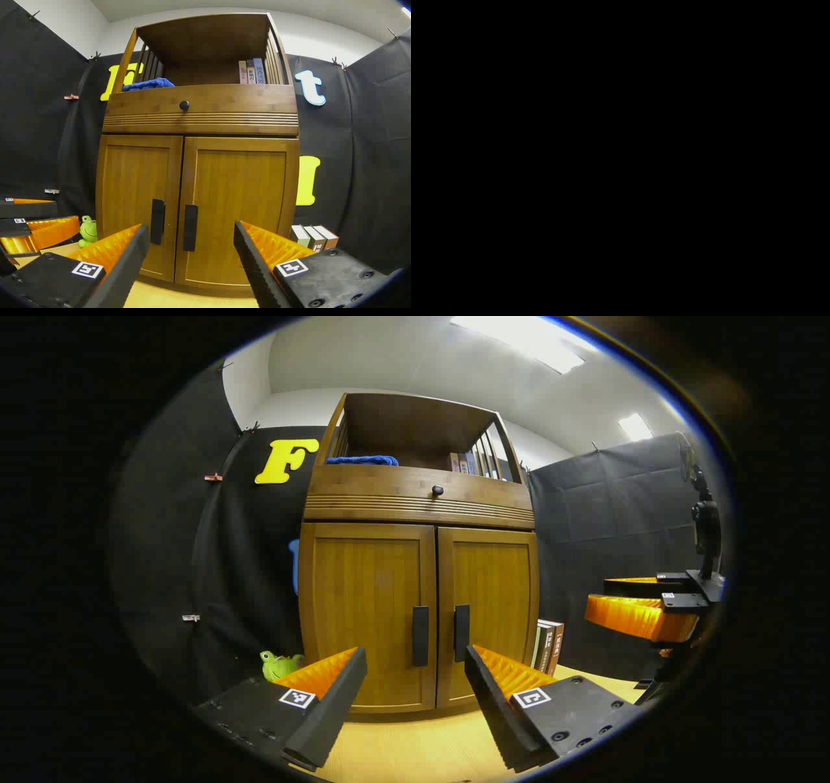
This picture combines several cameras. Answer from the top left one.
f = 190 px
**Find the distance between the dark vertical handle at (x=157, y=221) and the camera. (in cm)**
40.4 cm

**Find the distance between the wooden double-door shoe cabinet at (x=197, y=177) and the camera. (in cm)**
42.8 cm

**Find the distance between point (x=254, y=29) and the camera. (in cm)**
59.8 cm

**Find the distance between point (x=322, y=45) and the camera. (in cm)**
128.5 cm

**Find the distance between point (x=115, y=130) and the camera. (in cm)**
48.8 cm

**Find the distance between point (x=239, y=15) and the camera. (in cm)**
53.6 cm

